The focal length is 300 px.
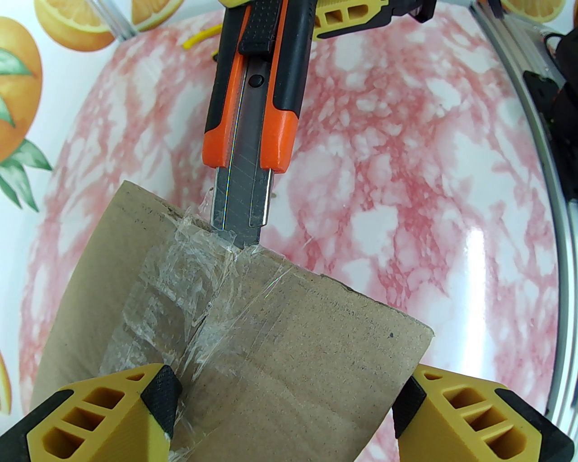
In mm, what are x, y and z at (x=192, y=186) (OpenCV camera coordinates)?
(-94, -49, 309)

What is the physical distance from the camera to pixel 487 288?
21.3 cm

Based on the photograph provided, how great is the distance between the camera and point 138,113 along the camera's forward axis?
1.234 feet

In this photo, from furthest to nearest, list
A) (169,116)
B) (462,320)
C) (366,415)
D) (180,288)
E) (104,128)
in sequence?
1. (104,128)
2. (169,116)
3. (462,320)
4. (180,288)
5. (366,415)

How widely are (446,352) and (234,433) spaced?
19.8 centimetres

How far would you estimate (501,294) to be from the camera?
8.18 inches

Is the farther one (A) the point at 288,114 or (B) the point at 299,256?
(B) the point at 299,256

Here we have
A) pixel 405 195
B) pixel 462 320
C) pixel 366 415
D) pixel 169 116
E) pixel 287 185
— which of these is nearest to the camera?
pixel 366 415

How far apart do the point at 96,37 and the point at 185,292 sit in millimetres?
656

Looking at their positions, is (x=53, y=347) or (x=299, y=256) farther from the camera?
(x=299, y=256)

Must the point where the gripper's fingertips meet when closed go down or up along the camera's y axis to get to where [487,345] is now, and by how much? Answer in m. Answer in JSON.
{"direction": "down", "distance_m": 0.050}

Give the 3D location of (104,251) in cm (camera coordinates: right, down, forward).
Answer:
(-7.6, 0.8, 11.5)

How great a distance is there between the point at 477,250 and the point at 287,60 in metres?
0.229

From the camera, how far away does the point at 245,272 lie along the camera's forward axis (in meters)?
0.098

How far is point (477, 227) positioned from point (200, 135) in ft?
1.004

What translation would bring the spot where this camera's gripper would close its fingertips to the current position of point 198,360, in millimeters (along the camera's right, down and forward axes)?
(-23, -3, 1)

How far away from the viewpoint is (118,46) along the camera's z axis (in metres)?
0.492

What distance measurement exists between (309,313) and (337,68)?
324 millimetres

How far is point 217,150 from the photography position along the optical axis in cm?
9.9

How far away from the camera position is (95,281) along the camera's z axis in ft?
0.366

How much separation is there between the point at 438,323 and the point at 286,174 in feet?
0.634

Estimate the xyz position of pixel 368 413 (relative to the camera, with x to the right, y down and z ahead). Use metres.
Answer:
(0.025, 0.053, 0.074)

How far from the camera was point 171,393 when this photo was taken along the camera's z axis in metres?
0.087

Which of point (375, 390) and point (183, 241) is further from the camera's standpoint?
point (183, 241)

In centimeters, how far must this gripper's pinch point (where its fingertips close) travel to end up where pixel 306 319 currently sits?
2.4

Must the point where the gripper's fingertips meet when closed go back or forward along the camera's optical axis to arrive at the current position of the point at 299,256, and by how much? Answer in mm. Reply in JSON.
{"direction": "forward", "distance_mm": 169}

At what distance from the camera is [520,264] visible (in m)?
0.210
